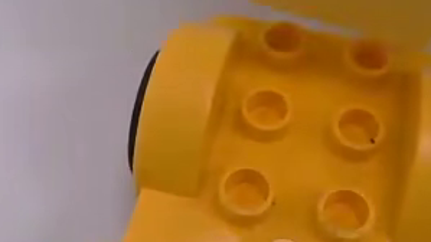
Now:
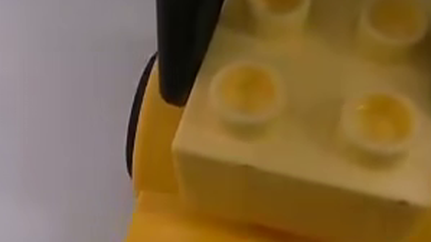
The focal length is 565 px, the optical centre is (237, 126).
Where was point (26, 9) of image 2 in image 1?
[26, 17]
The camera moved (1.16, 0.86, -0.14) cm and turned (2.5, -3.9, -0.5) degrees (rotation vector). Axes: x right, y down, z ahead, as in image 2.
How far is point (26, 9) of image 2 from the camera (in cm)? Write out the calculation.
In image 1: (26, 17)
Lens distortion: small
With the camera's turn undone = (26, 17) rotated by (-2.5, 3.9, 0.5) degrees = (71, 43)
Parallax in x = 71 - 26 = 45 px
Pixels from centre = 71 - 237 = -166 px
Depth = (focal length * move right - pixels from centre * move ahead) / parallax = (565 * 1.16 - (-166) * (-0.14)) / 45 = (655.4 - 23.24) / 45 = 632.16 / 45 = 14.0 cm
